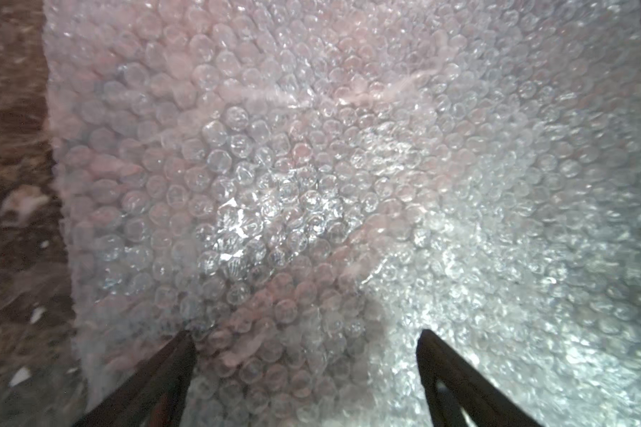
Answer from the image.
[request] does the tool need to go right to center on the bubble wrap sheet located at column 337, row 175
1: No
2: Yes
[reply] 2
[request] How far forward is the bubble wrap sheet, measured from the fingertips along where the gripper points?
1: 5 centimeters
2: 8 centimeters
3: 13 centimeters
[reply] 1
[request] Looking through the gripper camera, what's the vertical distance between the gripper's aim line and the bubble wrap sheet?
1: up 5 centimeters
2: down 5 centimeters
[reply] 1
